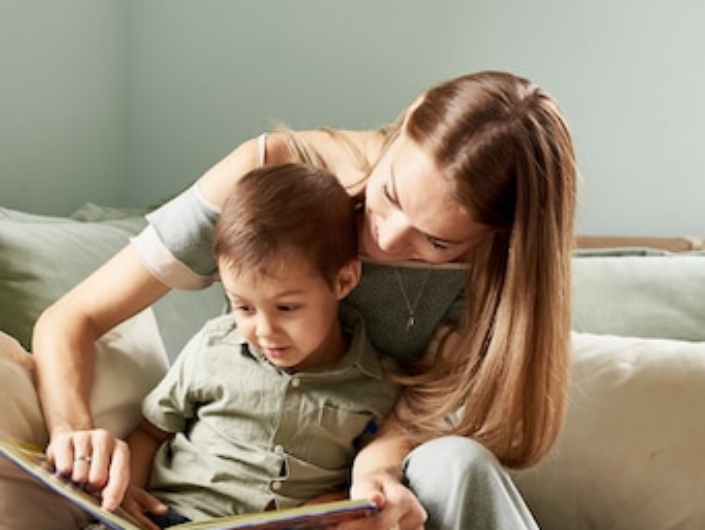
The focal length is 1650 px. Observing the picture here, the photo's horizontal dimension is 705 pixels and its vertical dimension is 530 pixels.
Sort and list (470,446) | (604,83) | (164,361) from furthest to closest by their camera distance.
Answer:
(604,83), (164,361), (470,446)

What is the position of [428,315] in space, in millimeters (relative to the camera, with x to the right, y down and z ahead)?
(88, 59, 1913)

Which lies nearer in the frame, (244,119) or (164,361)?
(164,361)

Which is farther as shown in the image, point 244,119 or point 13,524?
point 244,119

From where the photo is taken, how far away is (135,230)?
96.9 inches

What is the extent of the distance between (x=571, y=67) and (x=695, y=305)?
1.98 ft

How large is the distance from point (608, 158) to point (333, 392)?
112cm

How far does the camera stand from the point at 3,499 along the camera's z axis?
1.77 meters

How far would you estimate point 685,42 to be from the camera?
2.77 metres

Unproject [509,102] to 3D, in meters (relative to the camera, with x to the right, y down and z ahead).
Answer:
(0.16, -0.17, 1.75)

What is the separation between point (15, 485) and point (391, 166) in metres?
0.54

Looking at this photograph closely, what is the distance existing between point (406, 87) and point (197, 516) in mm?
1301

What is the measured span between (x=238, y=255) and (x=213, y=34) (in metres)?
1.44

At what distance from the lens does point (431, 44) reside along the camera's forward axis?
2927 millimetres

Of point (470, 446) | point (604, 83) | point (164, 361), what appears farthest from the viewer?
point (604, 83)

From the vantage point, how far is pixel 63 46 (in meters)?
2.89

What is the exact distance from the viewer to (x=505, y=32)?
287 centimetres

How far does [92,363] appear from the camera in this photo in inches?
74.1

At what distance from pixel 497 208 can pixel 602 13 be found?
3.81 ft

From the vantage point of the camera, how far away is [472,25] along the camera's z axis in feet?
9.49

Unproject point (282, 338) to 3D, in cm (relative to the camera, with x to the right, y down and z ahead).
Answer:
(-7, 8, 175)

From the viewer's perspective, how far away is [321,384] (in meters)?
1.84
